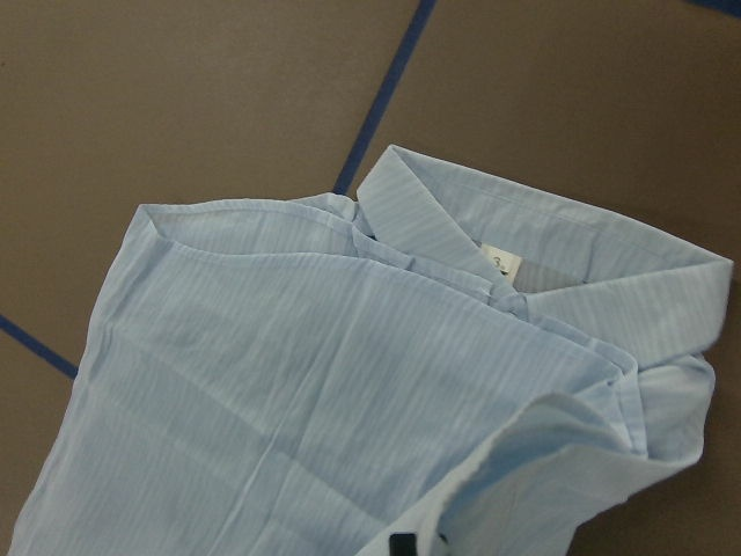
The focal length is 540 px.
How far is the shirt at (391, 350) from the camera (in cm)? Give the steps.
Actual size ≈ 40.5 cm
Endpoints: (86, 350), (702, 350)
Size in pixels = 702 - 86 = 616 px
Depth = focal length · actual size / size in pixels = 540 · 40.5 / 616 = 35.5 cm
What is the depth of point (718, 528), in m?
0.281
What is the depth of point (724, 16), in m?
0.297
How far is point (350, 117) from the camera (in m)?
0.351
